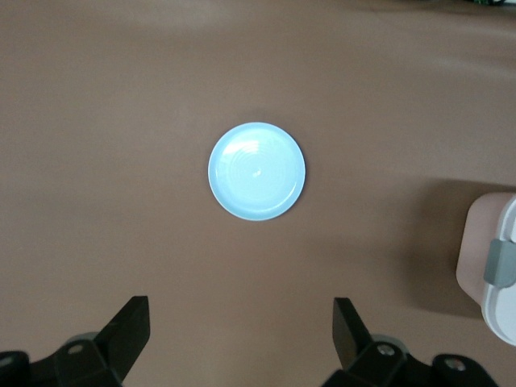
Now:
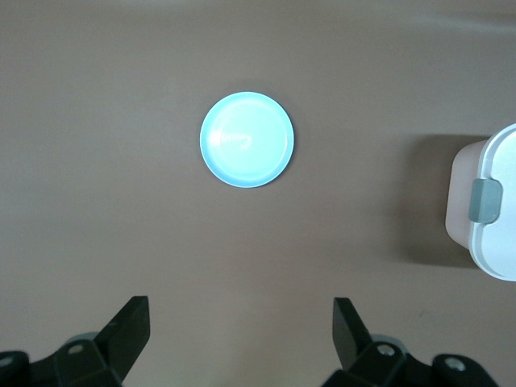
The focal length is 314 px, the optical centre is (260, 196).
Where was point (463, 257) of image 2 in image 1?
[472, 308]
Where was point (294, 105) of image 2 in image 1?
[308, 138]
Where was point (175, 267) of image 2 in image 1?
[174, 293]
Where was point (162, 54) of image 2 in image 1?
[175, 77]
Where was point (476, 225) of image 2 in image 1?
[490, 287]
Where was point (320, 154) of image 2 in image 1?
[331, 191]
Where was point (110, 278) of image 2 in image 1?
[108, 299]
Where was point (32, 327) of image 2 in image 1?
[26, 342]
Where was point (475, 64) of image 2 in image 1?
[499, 110]
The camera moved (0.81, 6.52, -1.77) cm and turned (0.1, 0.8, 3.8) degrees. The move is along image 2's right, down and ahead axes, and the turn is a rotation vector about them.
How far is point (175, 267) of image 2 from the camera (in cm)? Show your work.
Match in image 1: (174, 293)
Lens distortion: small
Without the rotation = (174, 293) rotated by (-0.1, -0.8, -3.8) degrees = (176, 300)
Shift in y = 300 - 267 = 33 px
Pixels from centre = 300 - 196 = 104 px
Depth = (focal length * move down - pixels from centre * move ahead) / shift = (314 * 6.52 - 104 * (-1.77)) / 33 = (2047.28 - (-184.08)) / 33 = 2231.36 / 33 = 67.6 cm
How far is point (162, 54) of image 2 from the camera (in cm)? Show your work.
Match in image 1: (175, 77)
Lens distortion: small
Without the rotation = (175, 77) rotated by (-0.1, -0.8, -3.8) degrees = (163, 83)
Shift in y = 83 - 54 = 29 px
Pixels from centre = 83 - 196 = -113 px
Depth = (focal length * move down - pixels from centre * move ahead) / shift = (314 * 6.52 - (-113) * (-1.77)) / 29 = (2047.28 - 200.01) / 29 = 1847.27 / 29 = 63.7 cm
